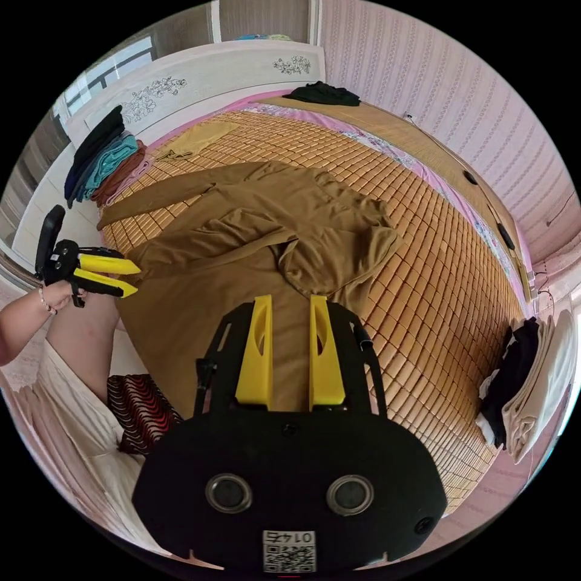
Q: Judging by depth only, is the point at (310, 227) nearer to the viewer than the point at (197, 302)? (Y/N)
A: N
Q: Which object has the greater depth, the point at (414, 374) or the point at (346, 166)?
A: the point at (346, 166)
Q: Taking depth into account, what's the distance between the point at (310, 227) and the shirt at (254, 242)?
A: 10cm
